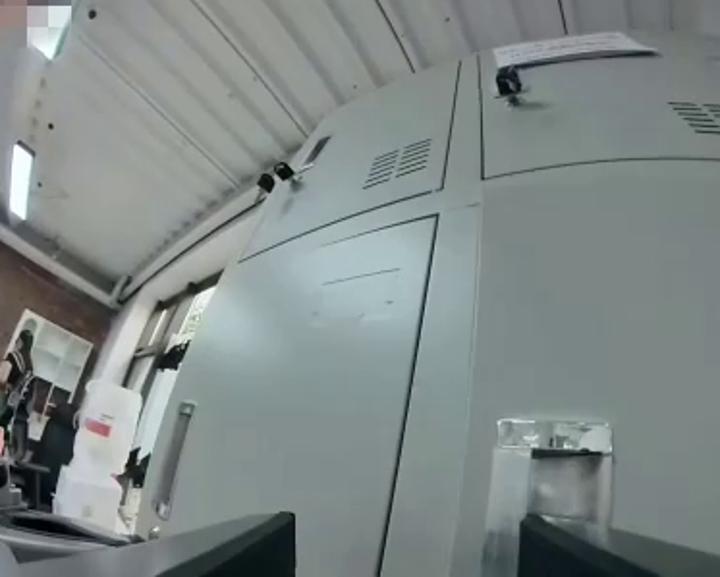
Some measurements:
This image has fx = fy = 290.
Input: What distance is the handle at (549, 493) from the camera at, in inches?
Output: 2.9 inches or so.
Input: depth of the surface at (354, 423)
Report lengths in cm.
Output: It's roughly 13.3 centimeters from the lens.
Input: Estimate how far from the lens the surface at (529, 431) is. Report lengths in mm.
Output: The camera is 88 millimeters from the surface at (529, 431).
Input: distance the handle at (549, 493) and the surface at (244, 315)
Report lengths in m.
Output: Straight line: 0.264 meters.
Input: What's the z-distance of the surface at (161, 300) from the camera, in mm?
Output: Somewhere near 3196 millimeters.
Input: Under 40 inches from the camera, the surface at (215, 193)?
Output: no
